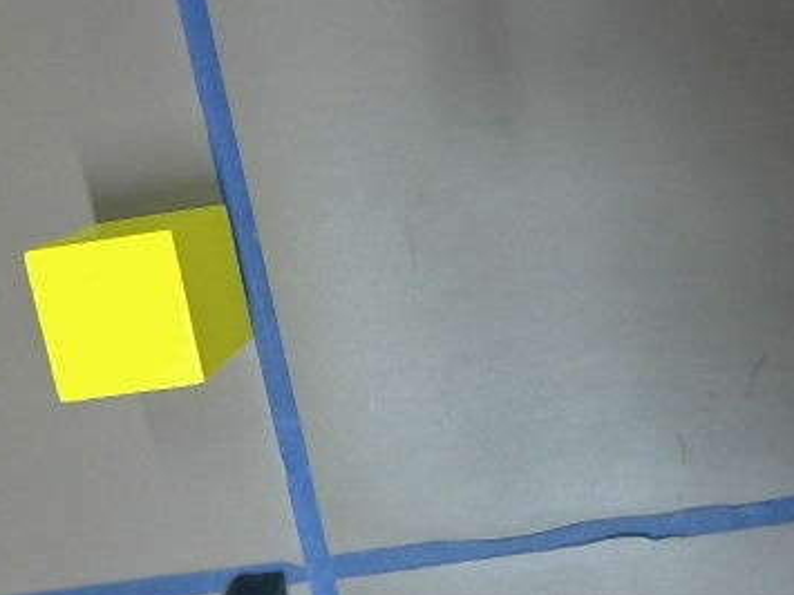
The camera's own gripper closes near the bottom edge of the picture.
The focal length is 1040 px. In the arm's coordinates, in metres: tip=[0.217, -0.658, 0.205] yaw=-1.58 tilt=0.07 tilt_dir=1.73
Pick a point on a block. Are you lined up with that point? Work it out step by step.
Block: pixel (142, 309)
Where the gripper would land: (595, 307)
Offset right in the image ≈ -0.143 m
Offset up in the image ≈ 0.010 m
Image right, in the arm's axes = (cos(yaw), sin(yaw)) = (cos(-1.58), sin(-1.58)) = (-0.009, -1.000)
Image up, in the arm's axes = (-sin(yaw), cos(yaw)) = (1.000, -0.009)
Move = offset right · image right + offset up · image up = -0.143 · (-0.009, -1.000) + 0.010 · (1.000, -0.009) = (0.011, 0.143) m
Target = tip + move = (0.217, -0.658) + (0.011, 0.143) = (0.228, -0.515) m
Length of the move = √(0.011² + 0.143²) = 0.143 m
Lined up (within 0.02 m)? 0.143 ≥ 0.02, so no
